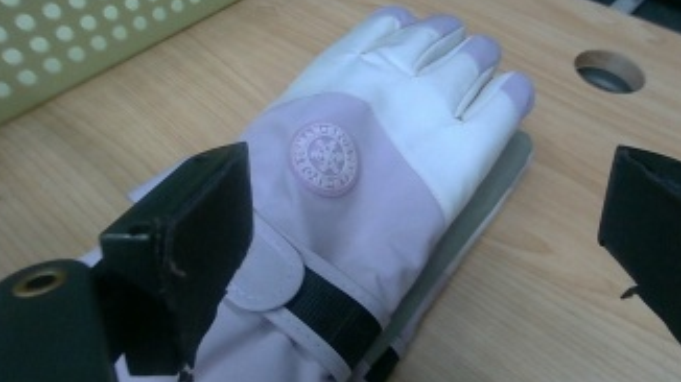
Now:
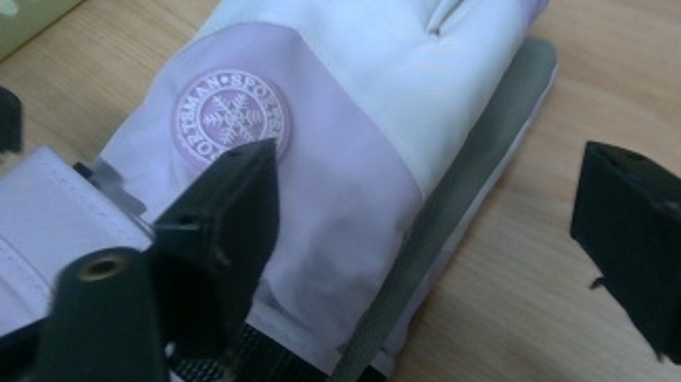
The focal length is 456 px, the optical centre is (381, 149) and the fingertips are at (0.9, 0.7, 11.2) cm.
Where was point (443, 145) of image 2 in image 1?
[462, 192]
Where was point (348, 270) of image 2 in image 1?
[398, 264]
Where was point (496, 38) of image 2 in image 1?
[498, 128]
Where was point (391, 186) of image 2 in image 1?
[426, 214]
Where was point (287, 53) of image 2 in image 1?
[361, 117]
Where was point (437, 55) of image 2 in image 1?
[460, 134]
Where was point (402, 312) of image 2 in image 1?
[414, 313]
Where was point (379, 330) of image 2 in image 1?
[402, 319]
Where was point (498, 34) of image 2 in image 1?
[499, 126]
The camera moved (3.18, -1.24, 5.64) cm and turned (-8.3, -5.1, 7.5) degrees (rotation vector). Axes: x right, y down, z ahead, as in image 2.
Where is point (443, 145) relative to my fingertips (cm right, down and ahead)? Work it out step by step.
Same point in image 1: (462, 192)
Lens distortion: small
Corrected for the turn = (462, 192) rotated by (8.3, 5.1, -7.5) degrees = (505, 112)
Disparity in x = 505 - 443 = 62 px
Pixels from centre = 505 - 381 = 124 px
Depth = (focal length * move right - pixels from centre * move ahead) / disparity = (456 * 3.18 - 124 * 5.64) / 62 = (1450.08 - 699.36) / 62 = 750.72 / 62 = 12.1 cm
Right of the camera = (x - centre x) * depth / focal length = (443 - 381) * 12.1 / 456 = 1.6 cm
Down from the camera = (y - centre y) * depth / focal length = (145 - 149) * 12.1 / 456 = -0.1 cm
Offset = (right, down, depth) - fingertips = (1.6, -0.1, 12.1) - (0.9, 0.7, 11.2) = (0.7, -0.8, 0.9) cm
If I closed now, would that point be between the fingertips? maybe
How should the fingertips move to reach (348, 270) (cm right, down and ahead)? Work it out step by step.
Same point in image 1: (398, 264)
Lens distortion: small
Corrected for the turn = (398, 264) rotated by (8.3, 5.1, -7.5) degrees = (448, 191)
Disparity in x = 448 - 348 = 100 px
Pixels from centre = 448 - 381 = 67 px
Depth = (focal length * move right - pixels from centre * move ahead) / disparity = (456 * 3.18 - 67 * 5.64) / 100 = (1450.08 - 377.88) / 100 = 1072.2 / 100 = 10.7 cm
Right of the camera = (x - centre x) * depth / focal length = (348 - 381) * 10.7 / 456 = -0.8 cm
Down from the camera = (y - centre y) * depth / focal length = (270 - 149) * 10.7 / 456 = 2.8 cm
Offset = (right, down, depth) - fingertips = (-0.8, 2.8, 10.7) - (0.9, 0.7, 11.2) = (-1.7, 2.1, -0.5) cm
If I closed now, would that point be between the fingertips? no
